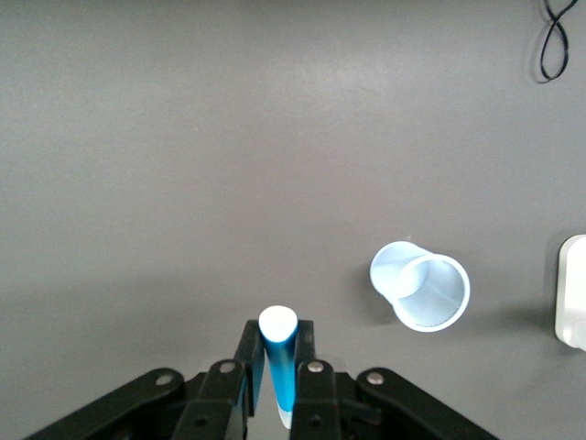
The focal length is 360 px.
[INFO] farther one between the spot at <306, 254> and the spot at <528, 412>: The spot at <528, 412>.
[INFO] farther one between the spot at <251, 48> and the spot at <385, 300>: The spot at <385, 300>.
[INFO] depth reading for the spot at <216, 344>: 48 cm.
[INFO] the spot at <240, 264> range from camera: 47 cm.
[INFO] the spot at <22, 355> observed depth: 46 cm.
